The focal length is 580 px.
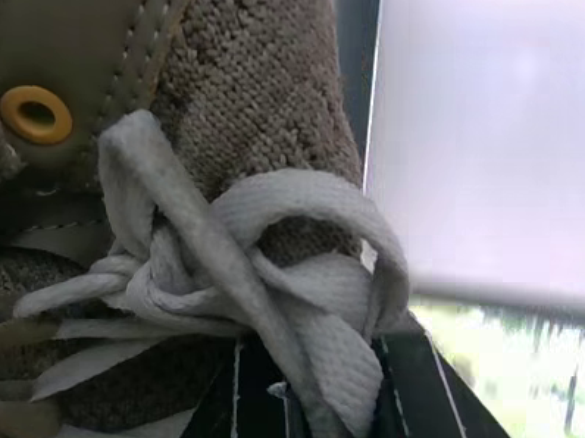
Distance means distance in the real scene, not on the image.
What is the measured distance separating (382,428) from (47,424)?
0.057m

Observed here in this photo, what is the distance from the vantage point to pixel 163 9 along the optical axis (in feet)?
0.234

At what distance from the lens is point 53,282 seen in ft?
0.277

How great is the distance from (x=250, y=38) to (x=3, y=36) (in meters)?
0.030

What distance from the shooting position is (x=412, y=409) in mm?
66

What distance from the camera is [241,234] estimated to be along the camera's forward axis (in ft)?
0.243

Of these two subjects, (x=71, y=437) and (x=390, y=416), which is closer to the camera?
(x=390, y=416)

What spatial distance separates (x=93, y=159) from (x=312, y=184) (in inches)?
1.20

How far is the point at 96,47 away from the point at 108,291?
0.106ft

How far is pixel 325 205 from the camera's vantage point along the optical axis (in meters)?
0.074

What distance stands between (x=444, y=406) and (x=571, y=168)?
56.8 cm

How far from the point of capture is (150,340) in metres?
0.086

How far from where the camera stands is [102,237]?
0.087 metres

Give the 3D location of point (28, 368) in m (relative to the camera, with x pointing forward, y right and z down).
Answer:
(0.090, -0.043, 0.024)

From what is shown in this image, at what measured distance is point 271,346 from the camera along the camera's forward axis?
0.230 feet

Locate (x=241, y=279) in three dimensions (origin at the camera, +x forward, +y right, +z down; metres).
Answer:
(0.070, -0.006, 0.008)

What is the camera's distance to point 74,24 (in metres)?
0.069

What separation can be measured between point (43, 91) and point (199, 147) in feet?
0.068

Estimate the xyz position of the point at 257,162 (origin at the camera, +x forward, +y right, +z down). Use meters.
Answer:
(0.080, -0.005, -0.008)
